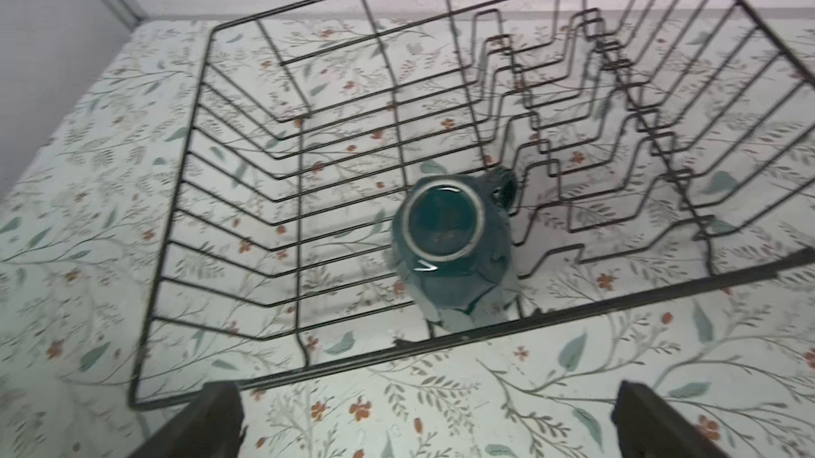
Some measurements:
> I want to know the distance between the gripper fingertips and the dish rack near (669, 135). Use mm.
Looks like 367 mm.
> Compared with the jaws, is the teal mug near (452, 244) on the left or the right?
My answer: right.
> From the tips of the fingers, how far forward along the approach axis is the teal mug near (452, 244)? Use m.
Looks like 0.117 m.
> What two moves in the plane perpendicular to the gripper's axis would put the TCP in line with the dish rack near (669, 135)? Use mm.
It's 227 mm to the right and 46 mm down.
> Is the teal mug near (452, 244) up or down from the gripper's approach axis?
In the gripper's own frame, the vertical direction toward the teal mug near (452, 244) is down.
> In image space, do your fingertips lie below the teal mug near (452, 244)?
Yes.
